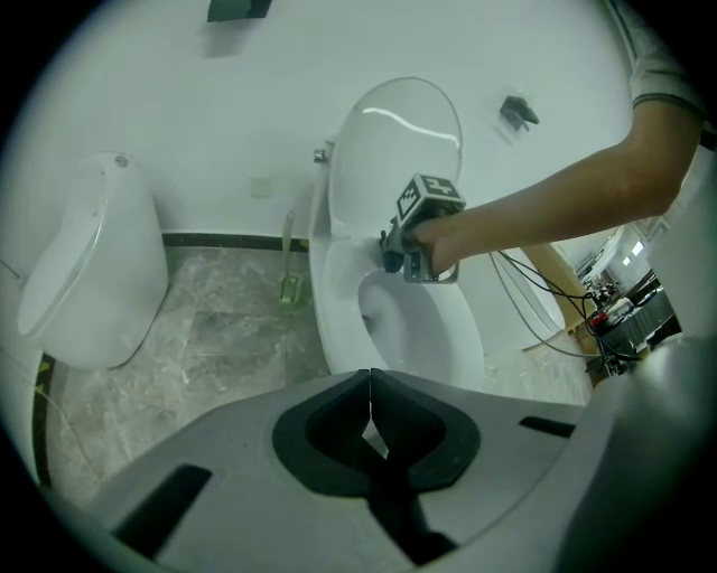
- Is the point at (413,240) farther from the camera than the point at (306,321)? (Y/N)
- N.
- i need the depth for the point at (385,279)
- About 479 mm.
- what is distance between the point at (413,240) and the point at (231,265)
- About 862 mm.
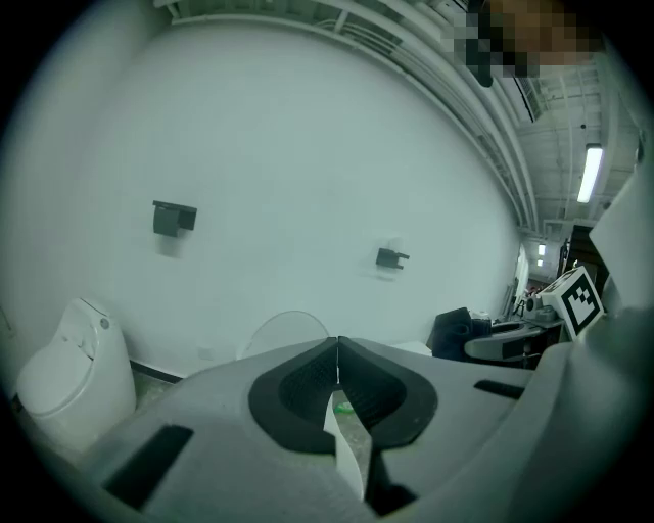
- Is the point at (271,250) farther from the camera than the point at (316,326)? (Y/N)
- Y.
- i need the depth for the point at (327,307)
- About 841 mm.
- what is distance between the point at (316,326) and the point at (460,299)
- About 1662 mm.
